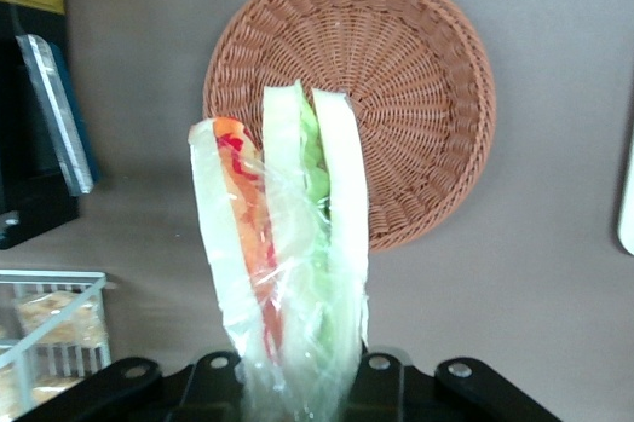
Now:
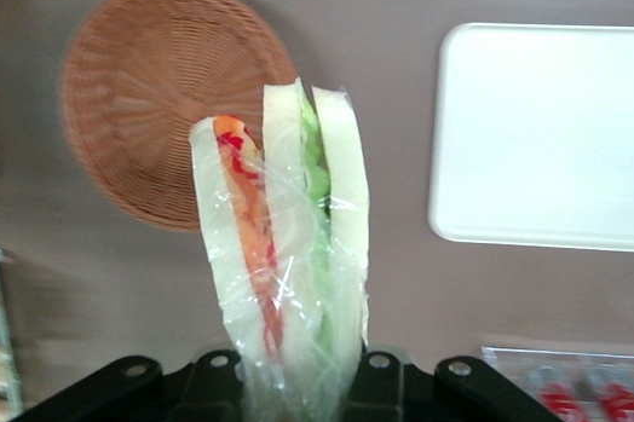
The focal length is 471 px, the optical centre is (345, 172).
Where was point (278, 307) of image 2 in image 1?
moved
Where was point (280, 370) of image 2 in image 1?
moved
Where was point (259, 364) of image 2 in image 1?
moved
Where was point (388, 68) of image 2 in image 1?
[581, 63]
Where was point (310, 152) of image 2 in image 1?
moved
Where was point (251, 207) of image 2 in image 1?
moved
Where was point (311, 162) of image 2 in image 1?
moved
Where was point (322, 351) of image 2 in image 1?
moved
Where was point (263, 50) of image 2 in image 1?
[453, 42]
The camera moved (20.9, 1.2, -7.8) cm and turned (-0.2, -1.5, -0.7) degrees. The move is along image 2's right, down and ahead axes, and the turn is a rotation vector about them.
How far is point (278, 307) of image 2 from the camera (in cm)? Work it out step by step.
Match in image 1: it moved, so can't triangulate
Estimated depth ≈ 11.8 cm
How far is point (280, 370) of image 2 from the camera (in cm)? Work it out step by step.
Match in image 1: it moved, so can't triangulate
Estimated depth ≈ 11.1 cm
